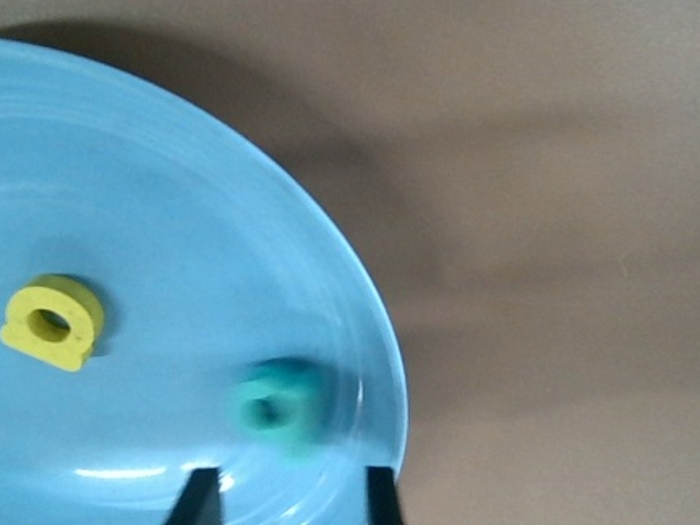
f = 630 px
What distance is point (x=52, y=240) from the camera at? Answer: Roughly 164 mm.
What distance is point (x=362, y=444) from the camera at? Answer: Roughly 183 mm.
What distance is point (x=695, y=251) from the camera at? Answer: Roughly 171 mm.
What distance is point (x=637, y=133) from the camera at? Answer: Roughly 156 mm.
